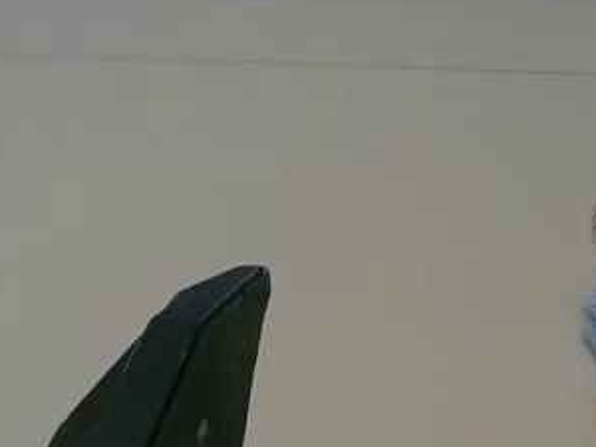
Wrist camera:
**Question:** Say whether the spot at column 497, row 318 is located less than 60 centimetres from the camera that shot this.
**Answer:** yep

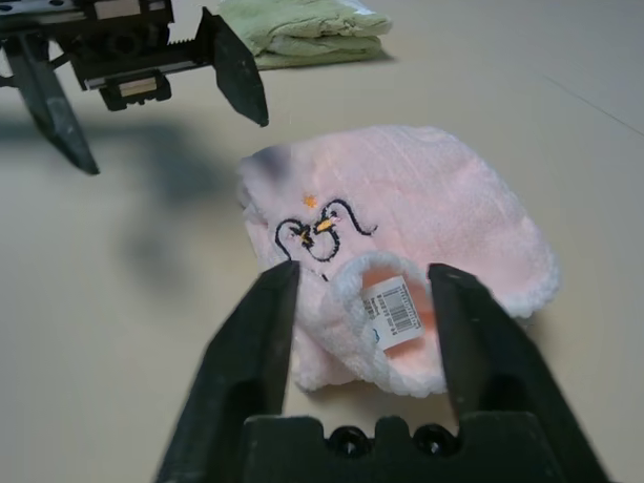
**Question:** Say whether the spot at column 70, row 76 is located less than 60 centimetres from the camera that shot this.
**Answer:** yep

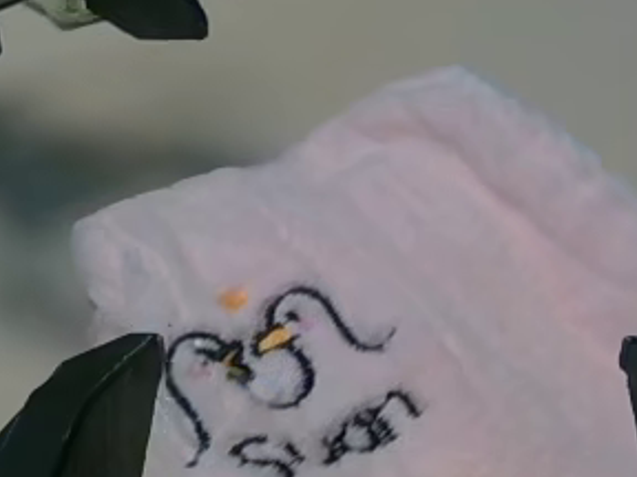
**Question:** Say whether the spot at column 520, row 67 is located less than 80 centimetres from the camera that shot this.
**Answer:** yep

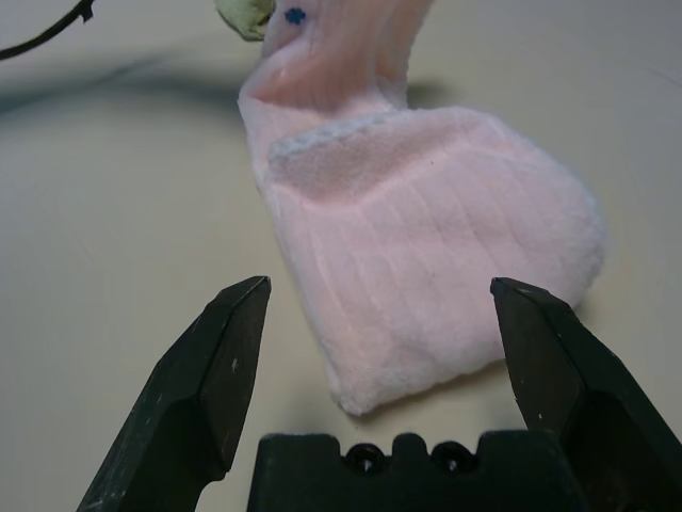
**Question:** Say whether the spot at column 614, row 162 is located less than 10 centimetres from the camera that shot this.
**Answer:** nope

